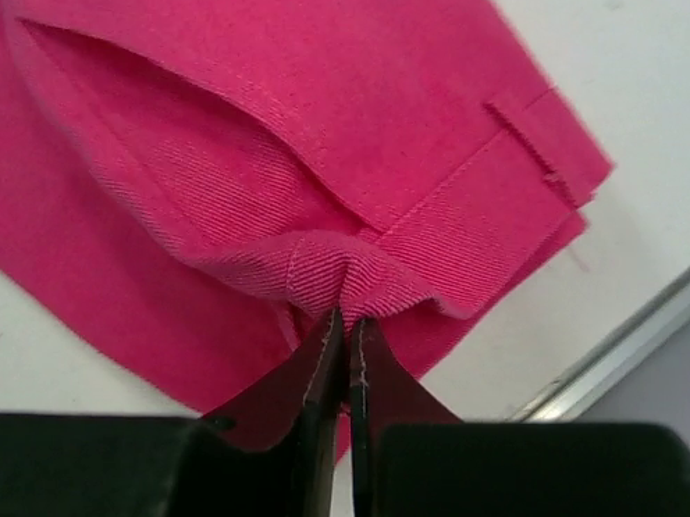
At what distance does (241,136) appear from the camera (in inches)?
7.55

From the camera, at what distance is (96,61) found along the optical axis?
20.1 centimetres

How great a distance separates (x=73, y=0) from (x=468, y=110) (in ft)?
0.490

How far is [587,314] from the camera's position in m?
0.254

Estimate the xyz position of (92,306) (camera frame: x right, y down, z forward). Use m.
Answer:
(-0.108, 0.021, 0.236)

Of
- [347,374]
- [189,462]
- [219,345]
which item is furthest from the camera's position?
[219,345]

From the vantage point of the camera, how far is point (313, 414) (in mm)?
81

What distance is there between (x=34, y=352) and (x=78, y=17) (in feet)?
0.480

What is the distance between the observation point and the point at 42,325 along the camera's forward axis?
0.251m

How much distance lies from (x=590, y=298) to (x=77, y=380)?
0.242m

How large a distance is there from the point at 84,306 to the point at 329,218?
0.122 meters

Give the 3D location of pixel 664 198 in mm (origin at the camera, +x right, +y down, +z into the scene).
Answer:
(154, -29, 255)

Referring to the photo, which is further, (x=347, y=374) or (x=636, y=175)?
(x=636, y=175)

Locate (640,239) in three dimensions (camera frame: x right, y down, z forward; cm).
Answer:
(14.2, -0.9, 25.4)

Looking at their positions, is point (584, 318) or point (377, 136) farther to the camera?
point (584, 318)

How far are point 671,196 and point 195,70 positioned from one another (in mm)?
222

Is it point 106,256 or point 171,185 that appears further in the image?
point 106,256

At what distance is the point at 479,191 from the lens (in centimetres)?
18.7

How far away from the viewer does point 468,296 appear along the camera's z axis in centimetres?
17.2

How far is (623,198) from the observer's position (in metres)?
0.254

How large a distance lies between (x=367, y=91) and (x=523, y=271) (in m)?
0.087

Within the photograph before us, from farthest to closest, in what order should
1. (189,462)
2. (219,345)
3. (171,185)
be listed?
(219,345) → (171,185) → (189,462)

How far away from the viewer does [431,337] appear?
0.596 ft
